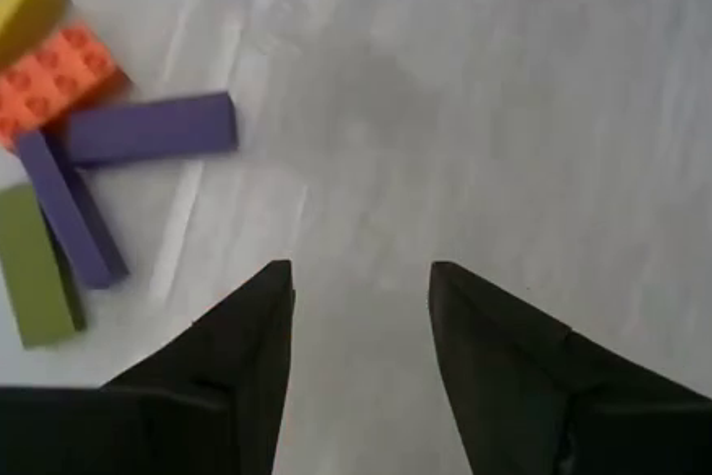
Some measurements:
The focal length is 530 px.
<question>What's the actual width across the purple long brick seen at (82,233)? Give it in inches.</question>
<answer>0.9 in</answer>
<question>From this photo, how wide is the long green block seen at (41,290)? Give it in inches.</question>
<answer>1.0 in</answer>
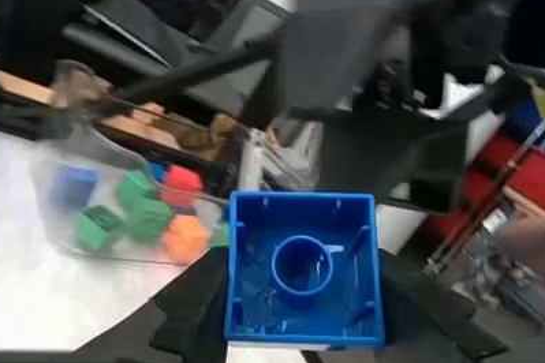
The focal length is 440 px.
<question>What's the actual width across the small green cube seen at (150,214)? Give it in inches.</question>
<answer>1.3 in</answer>
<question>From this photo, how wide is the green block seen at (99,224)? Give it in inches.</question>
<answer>1.4 in</answer>
